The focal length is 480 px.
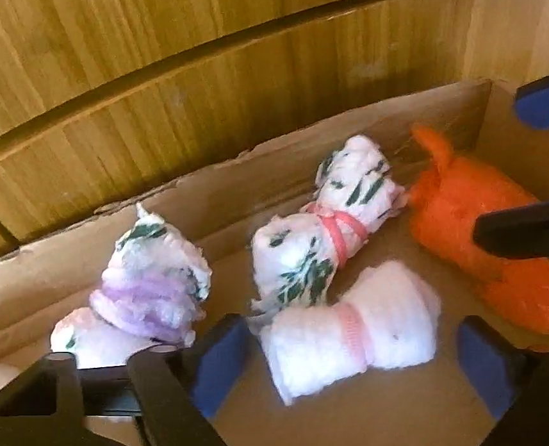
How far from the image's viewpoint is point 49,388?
86 millimetres

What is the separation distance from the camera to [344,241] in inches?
6.38

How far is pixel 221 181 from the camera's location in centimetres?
17.0

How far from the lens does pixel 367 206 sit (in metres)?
0.17

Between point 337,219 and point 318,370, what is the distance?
52 millimetres

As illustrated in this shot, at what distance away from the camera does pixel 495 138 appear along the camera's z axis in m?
0.19

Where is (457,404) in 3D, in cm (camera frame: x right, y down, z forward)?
(5.9, 6.1, 14.5)

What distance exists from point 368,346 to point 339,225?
0.04 metres

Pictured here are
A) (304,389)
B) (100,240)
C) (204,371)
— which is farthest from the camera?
(100,240)

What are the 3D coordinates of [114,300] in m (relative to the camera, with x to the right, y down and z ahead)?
(-0.052, 0.025, 0.149)

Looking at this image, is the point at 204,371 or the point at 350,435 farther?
the point at 350,435

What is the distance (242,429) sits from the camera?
15.3 cm

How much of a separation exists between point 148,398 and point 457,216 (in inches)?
4.84

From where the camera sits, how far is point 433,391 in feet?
0.49

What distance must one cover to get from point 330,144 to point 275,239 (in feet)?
0.14

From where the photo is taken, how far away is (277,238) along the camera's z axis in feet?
0.52

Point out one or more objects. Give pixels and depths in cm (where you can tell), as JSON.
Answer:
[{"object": "pink band", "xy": [352, 339]}, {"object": "orange roll", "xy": [451, 217], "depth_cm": 16.3}, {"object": "cardboard box", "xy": [230, 166]}]

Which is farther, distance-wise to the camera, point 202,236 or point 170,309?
point 202,236
